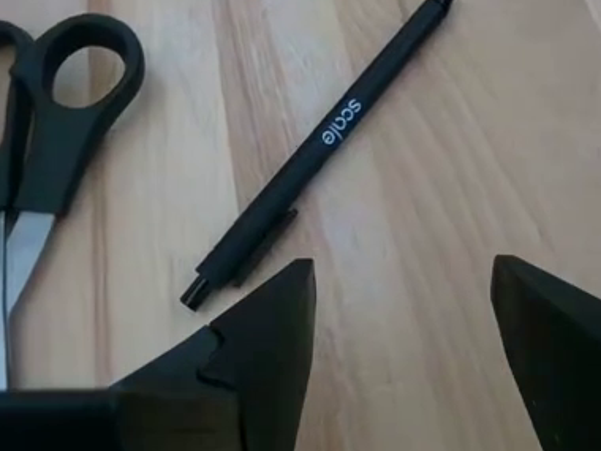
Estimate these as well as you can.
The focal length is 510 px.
1. In an image editor, if I drag the scissors at (5, 185) horizontally until it overlaps the gripper, which direction, left or right, do I drag?
right
2. If horizontal pixel positions are counted from the image's right edge, is the scissors at (5, 185)'s value smaller or larger than the gripper's?
larger
